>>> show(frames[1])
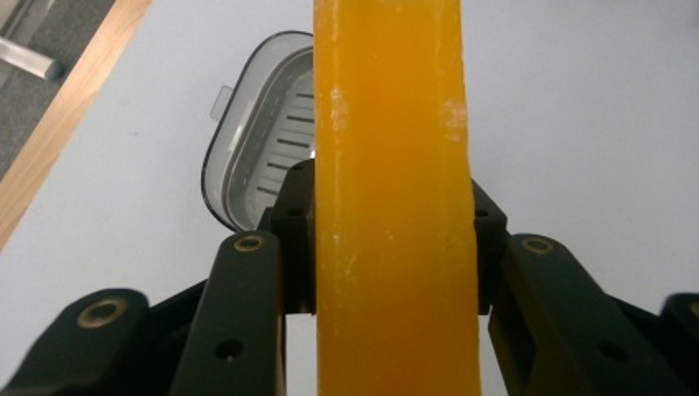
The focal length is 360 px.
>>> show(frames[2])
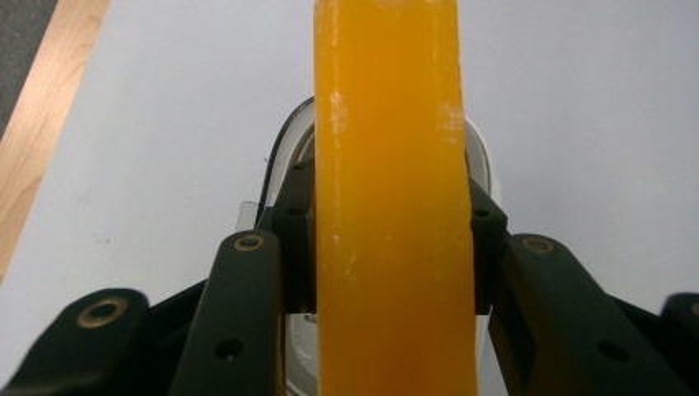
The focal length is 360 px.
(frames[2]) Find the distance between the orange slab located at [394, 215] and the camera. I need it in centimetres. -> around 7.4 cm
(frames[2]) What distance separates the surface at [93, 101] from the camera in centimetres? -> around 21.9 cm
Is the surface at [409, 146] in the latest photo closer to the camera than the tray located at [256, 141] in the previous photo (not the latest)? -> yes
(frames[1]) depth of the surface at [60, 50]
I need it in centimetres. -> around 130.3 cm
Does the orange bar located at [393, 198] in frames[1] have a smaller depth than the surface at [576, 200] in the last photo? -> yes
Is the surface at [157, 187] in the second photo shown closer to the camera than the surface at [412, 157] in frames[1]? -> no
